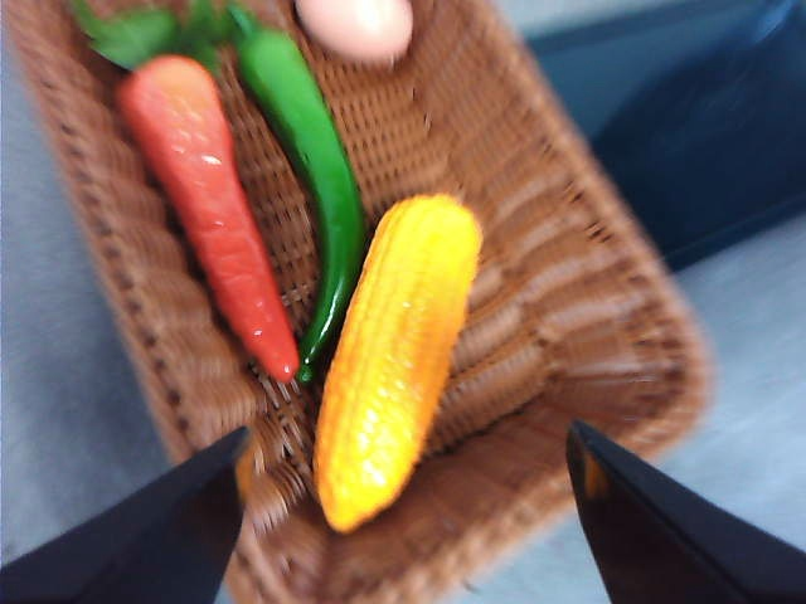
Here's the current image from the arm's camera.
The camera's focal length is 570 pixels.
(1) For alignment with the carrot at column 208, row 215, how should the TCP move sideways and vertically in the tool frame? (Unit: centimeters) Roughly is fine.
Solution: left: 8 and up: 2
(2) How much do the fingers need to go left or right to get in line with the pale pinkish egg at column 355, row 24? (Unit: centimeters) Roughly is fine.
Solution: left: 3
(3) How far does the hand have to reach forward to get level with the pale pinkish egg at column 355, row 24? (Unit: centimeters) Roughly is fine. Leave out the unit.
Solution: 21
(4) Which way should the end effector shift to line up with the green chili pepper at column 309, row 164, left or right?
Solution: left
(5) How far off are the gripper fingertips from the corn at column 393, row 351? (Unit: centimeters) Roughly is fine. Leave out the unit.
Solution: 10
